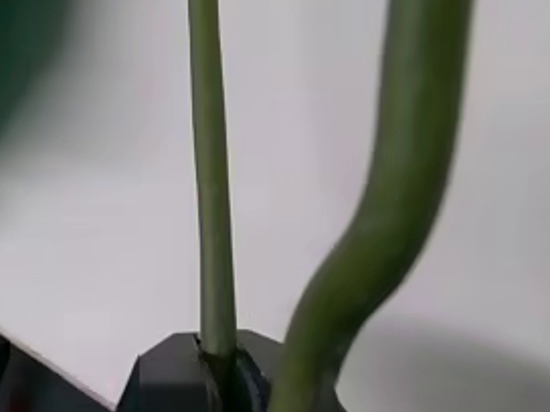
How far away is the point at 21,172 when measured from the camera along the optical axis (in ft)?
0.56

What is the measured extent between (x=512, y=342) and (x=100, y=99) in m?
0.09

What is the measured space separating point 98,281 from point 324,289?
0.11 metres

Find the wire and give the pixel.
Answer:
[205,99]

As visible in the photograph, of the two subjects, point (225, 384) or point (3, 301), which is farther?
point (3, 301)

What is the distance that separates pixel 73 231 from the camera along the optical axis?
163 millimetres

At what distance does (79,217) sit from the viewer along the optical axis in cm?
16.3

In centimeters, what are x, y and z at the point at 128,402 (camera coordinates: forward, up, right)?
(7.4, -1.9, -1.4)

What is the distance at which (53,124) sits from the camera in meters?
0.17

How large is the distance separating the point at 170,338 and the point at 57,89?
0.09 meters

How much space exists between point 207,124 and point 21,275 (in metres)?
0.09

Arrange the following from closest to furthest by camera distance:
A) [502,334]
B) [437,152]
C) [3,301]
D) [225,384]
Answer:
[437,152], [225,384], [502,334], [3,301]

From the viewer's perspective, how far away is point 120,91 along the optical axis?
0.16 metres

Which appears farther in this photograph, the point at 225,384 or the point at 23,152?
the point at 23,152

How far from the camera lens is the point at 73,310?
16.4cm

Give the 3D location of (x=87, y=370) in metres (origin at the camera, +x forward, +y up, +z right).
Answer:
(0.163, -0.035, -0.039)

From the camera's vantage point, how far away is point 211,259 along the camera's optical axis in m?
0.09

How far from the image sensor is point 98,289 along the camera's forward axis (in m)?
0.16
